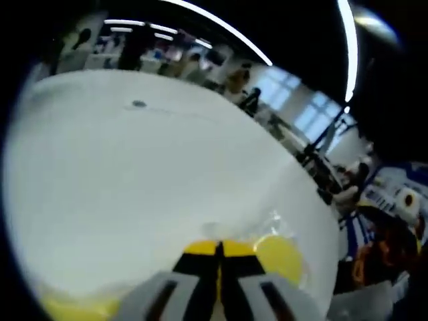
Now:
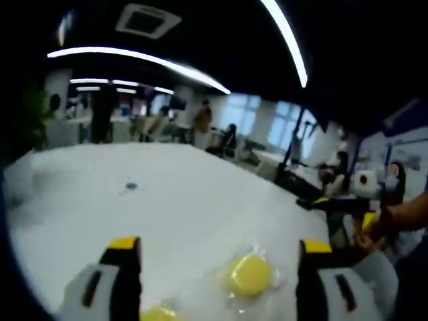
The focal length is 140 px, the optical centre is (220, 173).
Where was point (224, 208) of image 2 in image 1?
[247, 162]
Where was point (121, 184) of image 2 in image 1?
[126, 101]
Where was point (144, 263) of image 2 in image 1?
[105, 205]
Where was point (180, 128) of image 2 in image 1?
[211, 82]
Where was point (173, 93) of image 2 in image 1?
[212, 48]
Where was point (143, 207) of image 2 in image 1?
[142, 127]
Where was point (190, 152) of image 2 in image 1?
[218, 99]
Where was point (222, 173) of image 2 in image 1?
[249, 128]
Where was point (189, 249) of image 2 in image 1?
[188, 201]
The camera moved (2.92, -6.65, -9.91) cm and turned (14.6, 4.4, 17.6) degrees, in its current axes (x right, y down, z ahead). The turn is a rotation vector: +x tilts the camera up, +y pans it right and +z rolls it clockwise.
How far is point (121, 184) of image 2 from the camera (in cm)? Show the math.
In image 1: (126, 101)
Lens distortion: too large to triangulate
Depth ≈ 35.6 cm
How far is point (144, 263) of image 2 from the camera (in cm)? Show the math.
In image 1: (105, 205)
Lens distortion: too large to triangulate
Depth ≈ 17.7 cm
